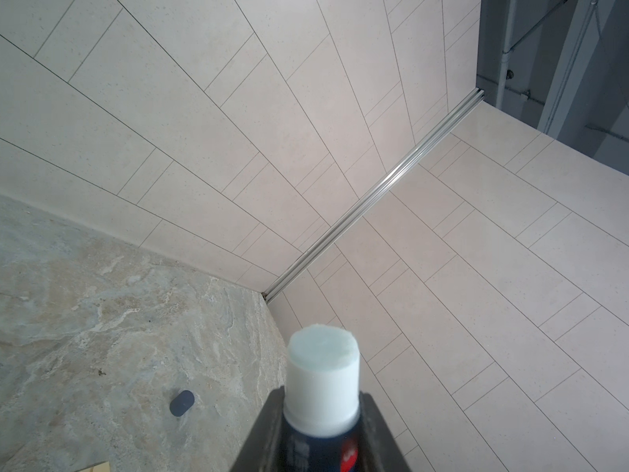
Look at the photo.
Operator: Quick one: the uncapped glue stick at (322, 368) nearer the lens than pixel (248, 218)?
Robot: yes
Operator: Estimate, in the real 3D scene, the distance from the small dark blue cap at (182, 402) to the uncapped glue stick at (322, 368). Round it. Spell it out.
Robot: forty-two centimetres
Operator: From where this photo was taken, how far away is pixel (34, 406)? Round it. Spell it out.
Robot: twenty-seven centimetres
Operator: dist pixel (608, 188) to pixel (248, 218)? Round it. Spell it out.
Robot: ninety centimetres
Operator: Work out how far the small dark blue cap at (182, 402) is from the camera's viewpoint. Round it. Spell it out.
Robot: thirty-eight centimetres
